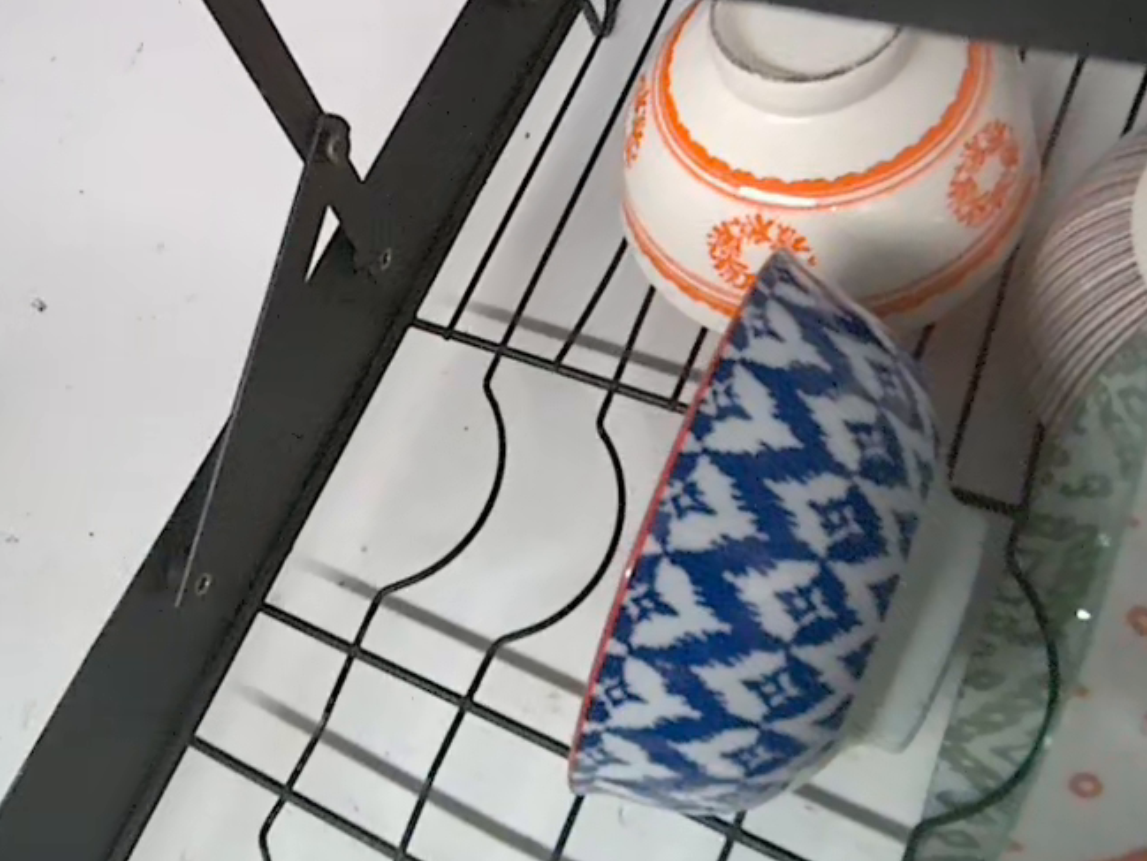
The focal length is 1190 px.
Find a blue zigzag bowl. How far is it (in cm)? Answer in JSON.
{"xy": [806, 451], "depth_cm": 20.6}
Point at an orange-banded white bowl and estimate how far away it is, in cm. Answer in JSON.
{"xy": [842, 142], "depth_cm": 28.2}
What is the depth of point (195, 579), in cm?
30.0
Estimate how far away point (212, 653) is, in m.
0.31
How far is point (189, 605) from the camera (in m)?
0.30
